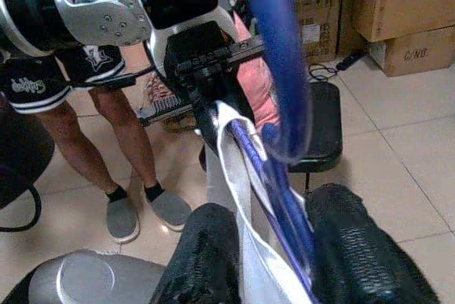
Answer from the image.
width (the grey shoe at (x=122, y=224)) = 11.2cm.
